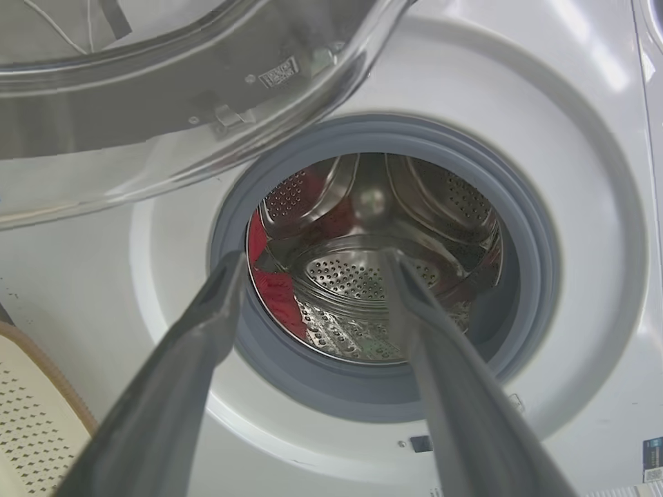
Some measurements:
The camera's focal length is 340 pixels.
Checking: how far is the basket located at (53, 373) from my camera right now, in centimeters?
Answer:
35.8 centimeters from the camera.
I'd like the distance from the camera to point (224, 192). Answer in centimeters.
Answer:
Around 34.0 centimeters.
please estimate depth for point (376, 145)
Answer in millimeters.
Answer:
299 millimeters from the camera.
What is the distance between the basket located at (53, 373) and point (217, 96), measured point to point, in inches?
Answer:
It comes to 14.0 inches.
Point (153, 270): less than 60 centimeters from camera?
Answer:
Yep.
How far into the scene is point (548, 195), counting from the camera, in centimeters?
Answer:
About 29.6 centimeters.
